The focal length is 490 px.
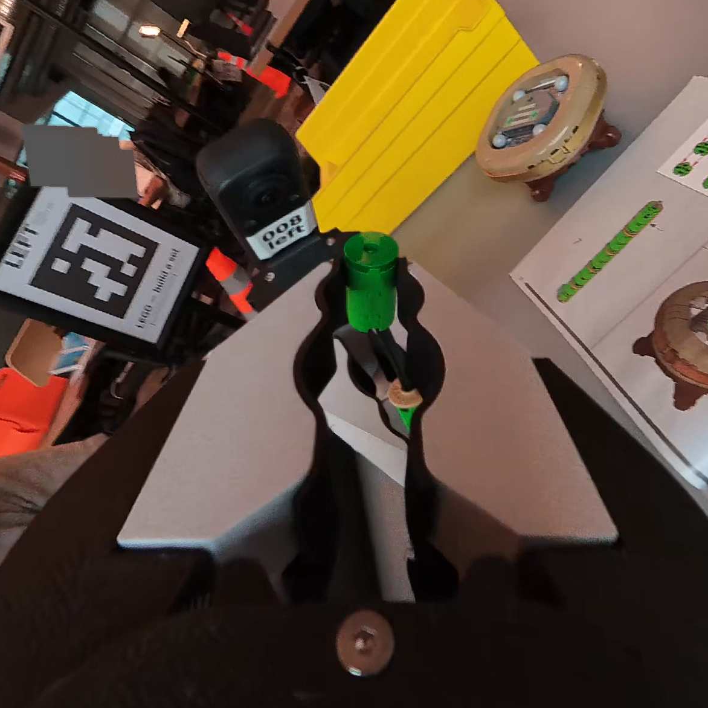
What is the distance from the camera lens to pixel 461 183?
46.2 centimetres

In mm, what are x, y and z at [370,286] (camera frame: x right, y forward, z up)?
(6, 137, 20)

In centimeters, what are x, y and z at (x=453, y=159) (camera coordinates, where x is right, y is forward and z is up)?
(10.4, 46.9, 19.9)

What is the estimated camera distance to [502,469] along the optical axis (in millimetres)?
74

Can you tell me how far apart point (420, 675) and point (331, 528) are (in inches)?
14.04

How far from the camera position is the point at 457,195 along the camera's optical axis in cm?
46.0

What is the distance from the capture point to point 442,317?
0.345 feet

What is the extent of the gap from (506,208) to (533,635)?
39.3 cm

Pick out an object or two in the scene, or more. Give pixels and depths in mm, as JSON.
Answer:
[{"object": "yellow tray", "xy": [422, 95], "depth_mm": 407}]

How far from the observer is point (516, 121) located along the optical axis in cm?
33.9

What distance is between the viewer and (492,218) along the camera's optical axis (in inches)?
15.95

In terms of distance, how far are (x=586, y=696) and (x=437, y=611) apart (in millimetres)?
15

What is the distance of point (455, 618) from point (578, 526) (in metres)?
0.02

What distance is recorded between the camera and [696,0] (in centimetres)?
31.0

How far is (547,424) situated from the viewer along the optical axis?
0.08 m
